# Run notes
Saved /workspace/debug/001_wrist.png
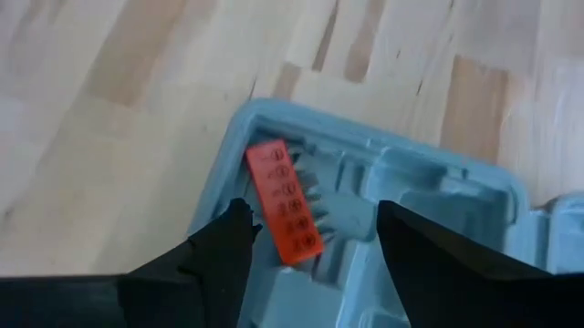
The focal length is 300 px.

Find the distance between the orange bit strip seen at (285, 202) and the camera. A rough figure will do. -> 123 mm
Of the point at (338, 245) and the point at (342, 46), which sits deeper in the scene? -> The point at (342, 46)
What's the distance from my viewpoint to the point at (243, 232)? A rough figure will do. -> 86 mm
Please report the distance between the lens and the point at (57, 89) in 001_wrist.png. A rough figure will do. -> 144 mm
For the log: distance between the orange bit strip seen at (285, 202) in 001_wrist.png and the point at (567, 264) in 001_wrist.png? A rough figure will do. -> 123 mm
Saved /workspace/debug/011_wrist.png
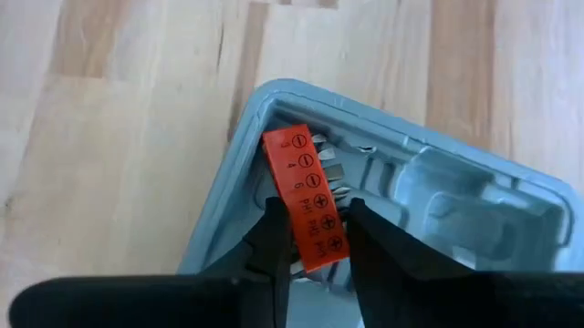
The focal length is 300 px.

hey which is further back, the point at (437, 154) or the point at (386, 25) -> The point at (386, 25)
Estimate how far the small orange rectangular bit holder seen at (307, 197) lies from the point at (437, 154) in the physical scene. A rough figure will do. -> 50 mm
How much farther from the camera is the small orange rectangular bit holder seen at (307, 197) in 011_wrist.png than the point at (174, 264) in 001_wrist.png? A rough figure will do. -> 38 mm
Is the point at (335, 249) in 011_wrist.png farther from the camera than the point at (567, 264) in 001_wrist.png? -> No
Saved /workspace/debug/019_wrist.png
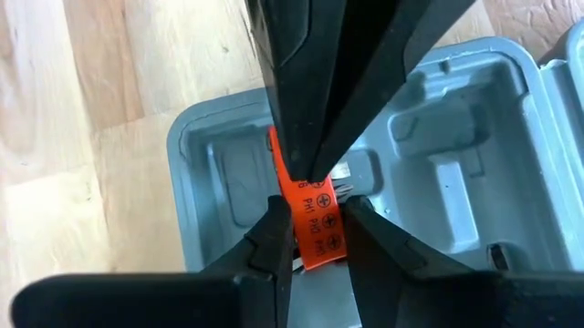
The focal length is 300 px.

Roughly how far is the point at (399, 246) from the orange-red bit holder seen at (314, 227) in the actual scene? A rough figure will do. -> 32 mm
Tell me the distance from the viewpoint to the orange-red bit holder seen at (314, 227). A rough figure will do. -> 95 mm
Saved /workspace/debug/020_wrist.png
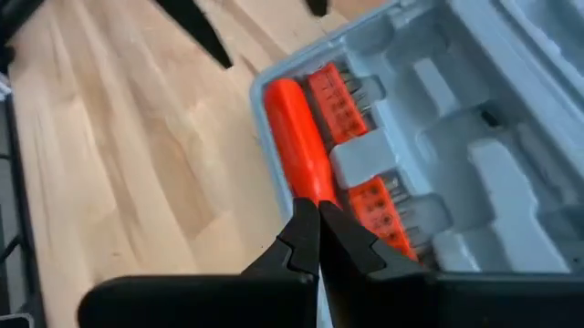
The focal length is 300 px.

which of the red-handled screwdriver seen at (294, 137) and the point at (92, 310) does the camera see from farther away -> The red-handled screwdriver seen at (294, 137)
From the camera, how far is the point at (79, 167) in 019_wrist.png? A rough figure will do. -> 118 mm
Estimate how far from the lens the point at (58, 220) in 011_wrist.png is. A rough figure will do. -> 128 mm
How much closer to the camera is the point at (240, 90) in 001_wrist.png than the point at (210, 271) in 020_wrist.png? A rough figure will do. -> 35 mm
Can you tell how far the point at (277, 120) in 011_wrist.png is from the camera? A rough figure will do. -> 116 mm
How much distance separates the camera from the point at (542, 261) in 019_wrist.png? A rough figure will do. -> 101 mm
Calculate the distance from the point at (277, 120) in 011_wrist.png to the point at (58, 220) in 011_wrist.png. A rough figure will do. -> 105 mm
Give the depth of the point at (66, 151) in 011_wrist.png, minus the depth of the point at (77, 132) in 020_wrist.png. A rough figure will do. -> -151 mm
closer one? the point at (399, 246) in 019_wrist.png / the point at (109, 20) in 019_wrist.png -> The point at (399, 246) in 019_wrist.png
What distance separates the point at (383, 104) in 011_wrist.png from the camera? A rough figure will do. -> 132 mm
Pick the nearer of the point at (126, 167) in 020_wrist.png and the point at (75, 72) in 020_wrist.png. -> The point at (126, 167) in 020_wrist.png
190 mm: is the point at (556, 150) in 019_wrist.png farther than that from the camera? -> No
